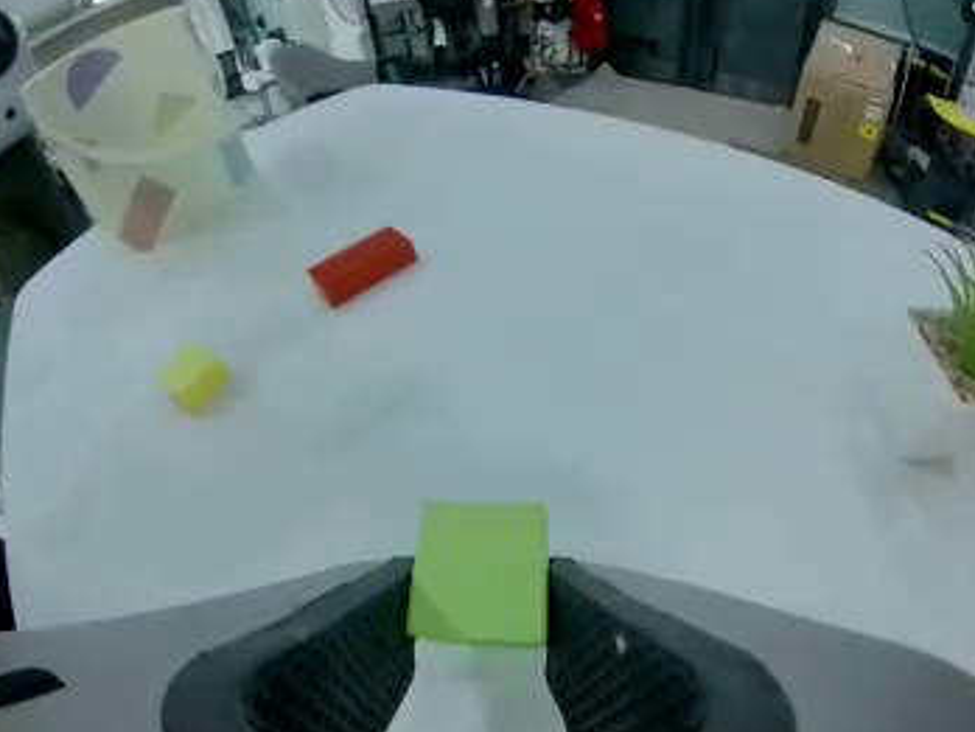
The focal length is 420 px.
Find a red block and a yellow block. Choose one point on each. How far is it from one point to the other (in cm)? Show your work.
Red block: pixel (382, 253), depth: about 24.6 cm
Yellow block: pixel (194, 374), depth: about 19.9 cm
Gap in the image plane: about 11.7 cm
Depth gap = 24.6 - 19.9 = 4.7 cm
Distance = sqrt(gap in the image plane^2 + depth gap^2) = sqrt(11.7^2 + 4.7^2) = 12.6 cm
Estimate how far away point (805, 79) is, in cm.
159.0
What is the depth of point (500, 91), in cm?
277.7
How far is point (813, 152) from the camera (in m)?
1.765
